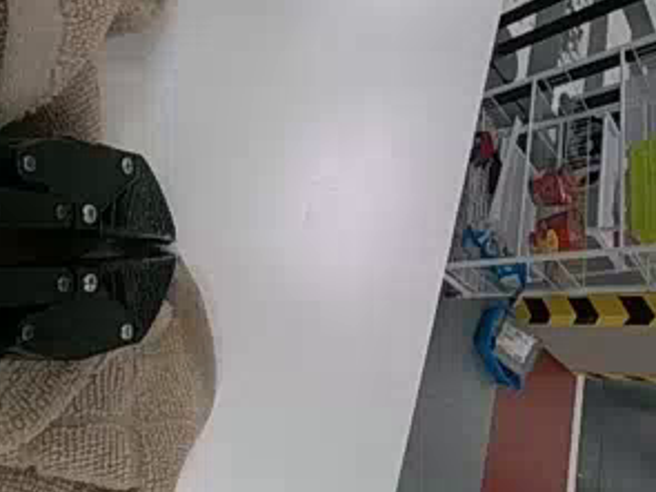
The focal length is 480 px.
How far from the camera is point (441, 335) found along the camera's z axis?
1.75 m

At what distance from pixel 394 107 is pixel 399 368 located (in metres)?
0.18

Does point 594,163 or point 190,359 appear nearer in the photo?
point 190,359

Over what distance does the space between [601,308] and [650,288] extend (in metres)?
0.56

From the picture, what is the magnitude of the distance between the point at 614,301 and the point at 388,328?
186.8cm

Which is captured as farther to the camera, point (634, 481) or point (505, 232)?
point (634, 481)

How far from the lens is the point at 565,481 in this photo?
2.38 metres

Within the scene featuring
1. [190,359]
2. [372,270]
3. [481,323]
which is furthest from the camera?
[481,323]

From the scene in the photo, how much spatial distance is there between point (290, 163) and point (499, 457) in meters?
2.05

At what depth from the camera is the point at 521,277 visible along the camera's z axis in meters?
1.41

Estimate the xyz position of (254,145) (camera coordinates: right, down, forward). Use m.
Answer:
(-0.039, -0.053, 0.258)

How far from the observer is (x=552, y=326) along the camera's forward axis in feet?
6.99

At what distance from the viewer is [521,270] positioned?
1408 mm

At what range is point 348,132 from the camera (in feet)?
1.01

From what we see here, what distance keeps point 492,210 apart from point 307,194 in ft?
5.61

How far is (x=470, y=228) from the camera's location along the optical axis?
162.7 cm

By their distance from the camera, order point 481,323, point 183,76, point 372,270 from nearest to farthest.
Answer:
point 183,76, point 372,270, point 481,323

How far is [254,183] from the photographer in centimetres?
25.6

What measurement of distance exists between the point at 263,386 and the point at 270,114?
14.5 centimetres

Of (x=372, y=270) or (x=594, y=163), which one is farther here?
(x=594, y=163)

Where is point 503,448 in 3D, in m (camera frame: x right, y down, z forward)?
(0.729, 0.840, 1.983)

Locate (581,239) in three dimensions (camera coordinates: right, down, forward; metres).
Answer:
(0.779, -0.021, 1.464)

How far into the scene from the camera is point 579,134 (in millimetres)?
2214
